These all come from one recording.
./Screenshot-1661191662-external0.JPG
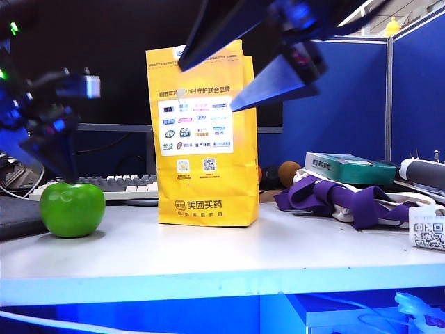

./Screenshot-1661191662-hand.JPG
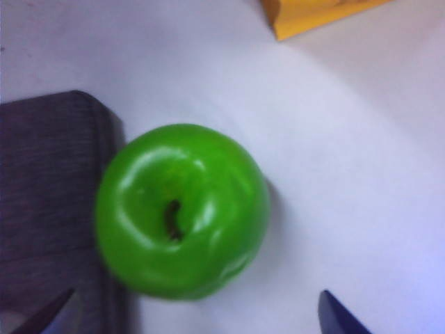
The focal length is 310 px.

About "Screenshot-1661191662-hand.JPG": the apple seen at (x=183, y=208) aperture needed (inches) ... 2.9
